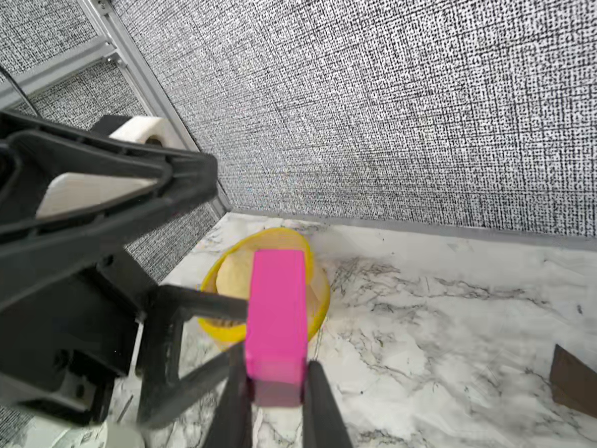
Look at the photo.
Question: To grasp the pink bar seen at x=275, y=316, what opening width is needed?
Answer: I'd put it at 1.5 centimetres.

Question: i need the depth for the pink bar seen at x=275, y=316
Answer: The pink bar seen at x=275, y=316 sits about 8.5 centimetres away.

